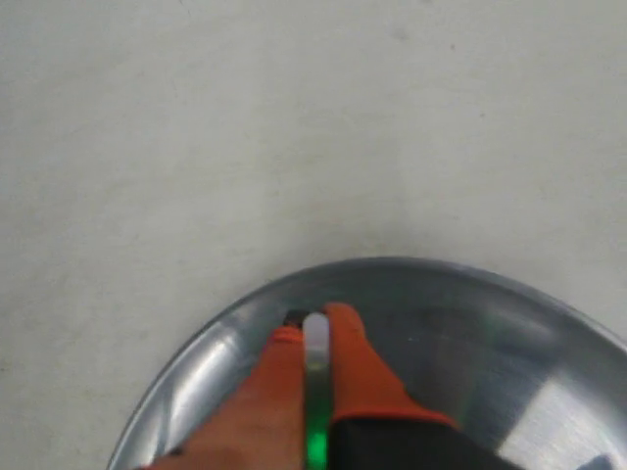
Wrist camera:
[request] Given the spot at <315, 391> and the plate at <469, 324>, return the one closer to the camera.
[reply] That's the spot at <315, 391>.
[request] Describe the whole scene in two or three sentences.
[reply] A round, shiny grey dish sits on a pale surface, partly cut off by the bottom and right edges of the photo. Orange gripper fingers with black parts reach in over it from the bottom, with a narrow strip between them that is grey at the top and bright green lower down. The rest of the surface is bare apart from a few faint marks.
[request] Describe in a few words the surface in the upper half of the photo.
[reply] A plain, off-white surface with faint marks
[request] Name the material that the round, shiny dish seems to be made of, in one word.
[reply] Metal
